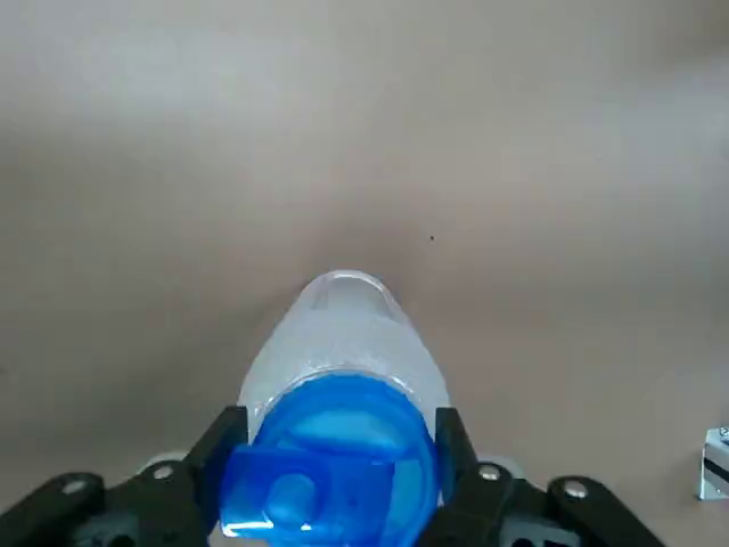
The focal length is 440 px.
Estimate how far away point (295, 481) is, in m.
0.119
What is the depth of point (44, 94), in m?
0.351
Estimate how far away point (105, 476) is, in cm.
39.4
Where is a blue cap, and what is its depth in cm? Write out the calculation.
Position in the image: (337, 467)
Edge pixels: (231, 458), (435, 460)
Apparent span = √((435 − 231)² + (460 − 458)²) = 204 px
True span ≈ 5.9 cm
Depth = focal length × true span / apparent span = 440 × 5.9 / 204 = 12.7 cm
